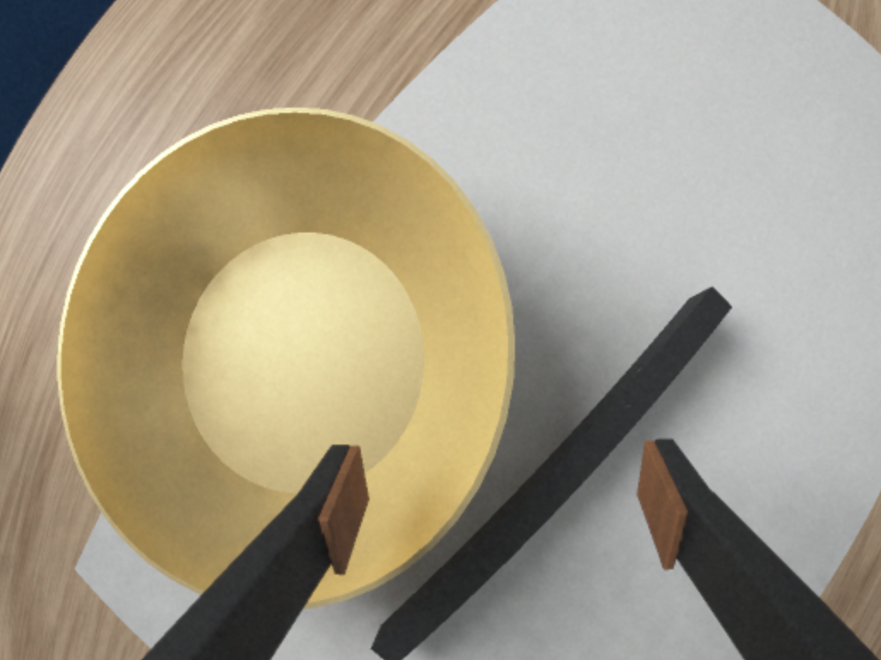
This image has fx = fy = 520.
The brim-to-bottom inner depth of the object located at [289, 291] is 35 mm.
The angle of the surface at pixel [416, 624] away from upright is 90°.
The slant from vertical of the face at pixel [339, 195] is 37°.
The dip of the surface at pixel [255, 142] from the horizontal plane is 66°.
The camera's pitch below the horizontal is 81°.
